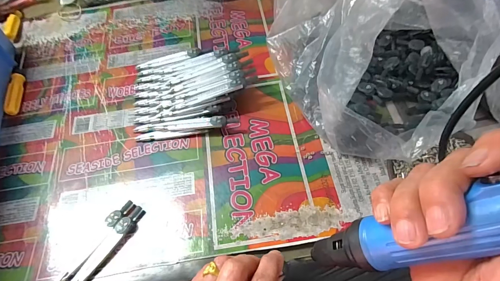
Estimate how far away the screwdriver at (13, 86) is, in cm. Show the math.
Opposite edges: (23, 48), (9, 116)
Actual size parallel to the image plane ≈ 10.1 cm
Size in the image = √((23 − 9)² + (116 − 48)²) = 69 px
Focal length ≈ 290 px
Depth = focal length × actual size ÷ size in the image = 290 × 10.1 ÷ 69 = 42.4 cm
